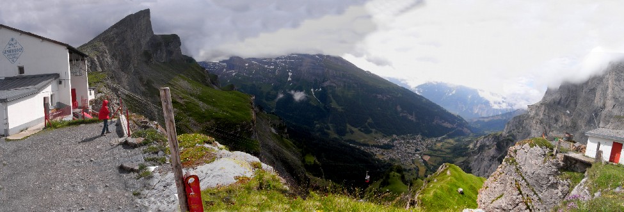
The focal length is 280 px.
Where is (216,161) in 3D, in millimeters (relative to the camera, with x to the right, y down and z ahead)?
(-6788, 3937, 20000)

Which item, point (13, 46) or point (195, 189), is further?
point (13, 46)

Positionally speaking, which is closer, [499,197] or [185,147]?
[185,147]

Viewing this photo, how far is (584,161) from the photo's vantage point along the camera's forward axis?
31812mm

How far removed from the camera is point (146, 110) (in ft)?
241

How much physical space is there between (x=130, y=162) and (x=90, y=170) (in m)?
2.06

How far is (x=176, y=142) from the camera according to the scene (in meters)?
8.10

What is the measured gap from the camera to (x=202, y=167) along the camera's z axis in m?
19.0

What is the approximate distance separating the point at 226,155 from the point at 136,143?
21.2 feet

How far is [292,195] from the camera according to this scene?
15312 millimetres

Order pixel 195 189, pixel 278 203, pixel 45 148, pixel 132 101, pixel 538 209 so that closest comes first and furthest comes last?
pixel 195 189
pixel 278 203
pixel 45 148
pixel 538 209
pixel 132 101

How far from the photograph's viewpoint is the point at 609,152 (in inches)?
1282

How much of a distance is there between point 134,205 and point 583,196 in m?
33.8

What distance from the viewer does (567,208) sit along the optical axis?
18.7 metres

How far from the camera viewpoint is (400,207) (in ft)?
46.1

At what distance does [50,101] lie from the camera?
95.5 ft

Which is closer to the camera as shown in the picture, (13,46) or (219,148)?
(219,148)

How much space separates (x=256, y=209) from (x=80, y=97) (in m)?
36.7

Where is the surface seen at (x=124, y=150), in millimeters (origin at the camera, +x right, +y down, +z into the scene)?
(-13383, 3197, 20188)

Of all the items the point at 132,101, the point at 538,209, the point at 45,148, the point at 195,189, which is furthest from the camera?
the point at 132,101

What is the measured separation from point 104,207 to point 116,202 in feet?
1.90

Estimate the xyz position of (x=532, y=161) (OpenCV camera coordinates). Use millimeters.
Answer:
(26540, 6616, 34000)

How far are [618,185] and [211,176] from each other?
32538 mm
